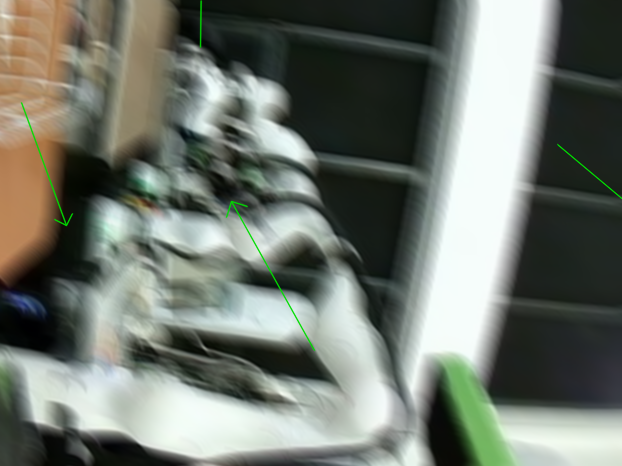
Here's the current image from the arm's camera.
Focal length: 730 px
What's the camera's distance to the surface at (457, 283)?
About 4.04 meters
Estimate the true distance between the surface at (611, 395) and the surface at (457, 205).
About 1.73 meters
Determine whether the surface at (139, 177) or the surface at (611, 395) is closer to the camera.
The surface at (139, 177)
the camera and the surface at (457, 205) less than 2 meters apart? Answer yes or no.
No
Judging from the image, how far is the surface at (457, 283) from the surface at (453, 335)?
About 0.32 meters
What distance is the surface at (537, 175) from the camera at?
About 3.99 meters
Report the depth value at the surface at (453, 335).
About 4.12 meters
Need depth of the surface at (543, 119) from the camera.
About 3.91 meters
